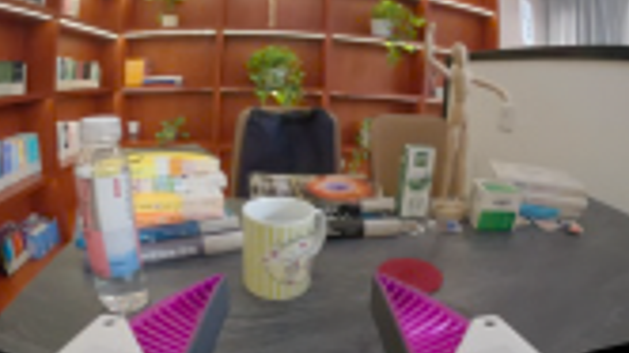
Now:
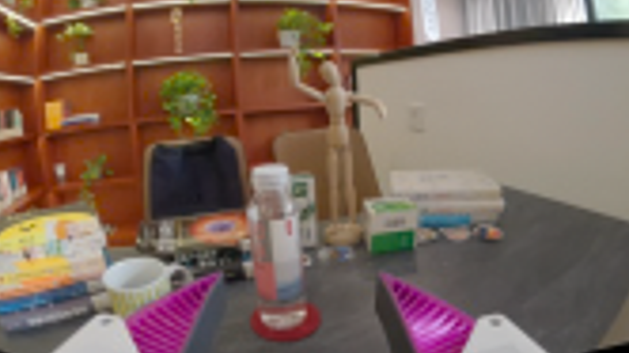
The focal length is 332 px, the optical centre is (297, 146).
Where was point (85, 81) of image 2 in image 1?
[171, 43]
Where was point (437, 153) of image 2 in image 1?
[523, 155]
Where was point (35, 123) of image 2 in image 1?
[114, 78]
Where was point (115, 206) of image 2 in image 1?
hidden
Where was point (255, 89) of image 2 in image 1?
[343, 72]
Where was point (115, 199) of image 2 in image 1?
hidden
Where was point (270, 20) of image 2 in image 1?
[364, 8]
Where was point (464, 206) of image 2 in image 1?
[554, 200]
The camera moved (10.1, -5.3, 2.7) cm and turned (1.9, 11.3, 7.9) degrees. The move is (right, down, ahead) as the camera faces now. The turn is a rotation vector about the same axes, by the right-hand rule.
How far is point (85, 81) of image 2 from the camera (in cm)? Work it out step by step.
Match in image 1: (171, 43)
Lens distortion: too large to triangulate
Estimated depth ≈ 214.2 cm
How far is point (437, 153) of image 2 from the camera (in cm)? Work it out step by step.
Match in image 1: (523, 155)
Lens distortion: too large to triangulate
Estimated depth ≈ 105.1 cm
